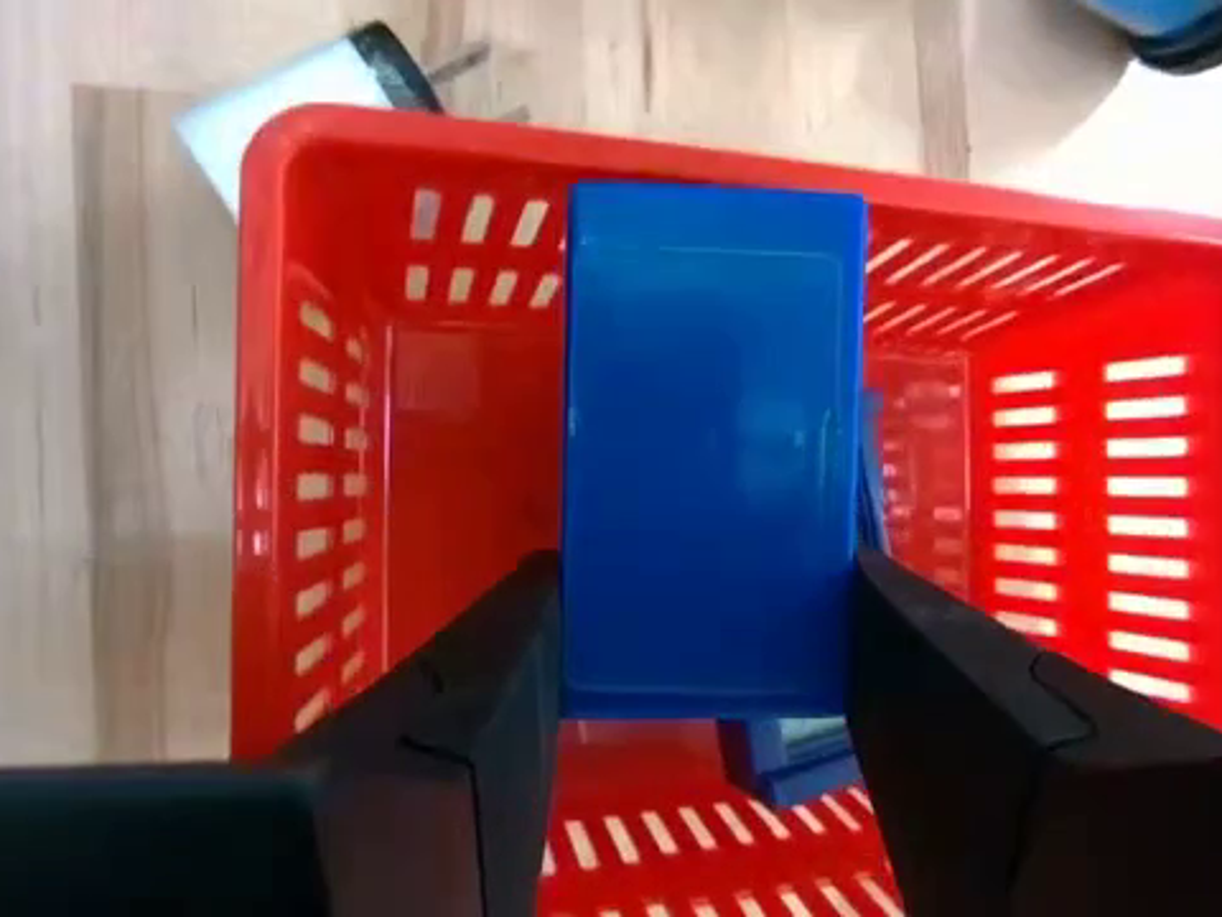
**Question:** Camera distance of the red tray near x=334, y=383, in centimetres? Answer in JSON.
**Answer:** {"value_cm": 11}

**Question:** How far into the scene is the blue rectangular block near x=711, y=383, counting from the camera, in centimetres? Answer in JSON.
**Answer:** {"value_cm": 10}

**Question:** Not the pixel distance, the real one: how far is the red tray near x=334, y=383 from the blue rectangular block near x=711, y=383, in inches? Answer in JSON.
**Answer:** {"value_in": 2}

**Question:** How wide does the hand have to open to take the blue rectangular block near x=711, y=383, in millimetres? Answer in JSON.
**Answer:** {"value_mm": 34}

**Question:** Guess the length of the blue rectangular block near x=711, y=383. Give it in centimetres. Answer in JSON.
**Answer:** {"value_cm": 6}

